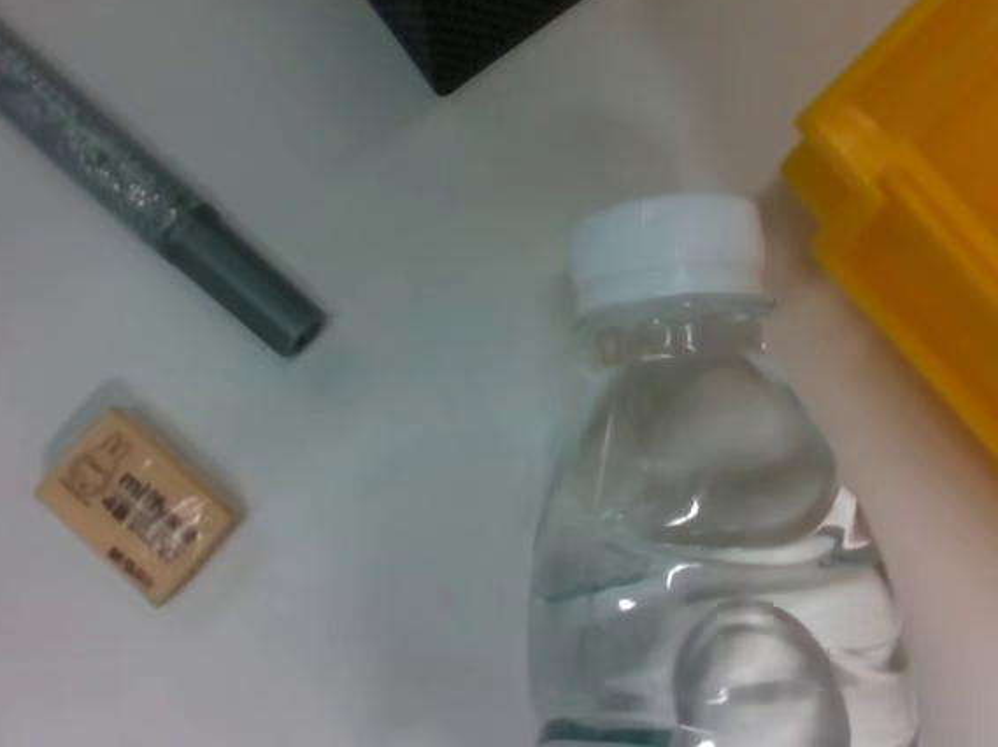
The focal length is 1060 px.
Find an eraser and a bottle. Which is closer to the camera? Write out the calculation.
Eraser: pixel (123, 491), depth: about 19.7 cm
Bottle: pixel (714, 607), depth: about 16.1 cm
Compare the depths: 16.1 < 19.7
Answer: bottle
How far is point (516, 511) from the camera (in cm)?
20.6
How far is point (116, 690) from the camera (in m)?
0.203
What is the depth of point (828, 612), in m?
0.161
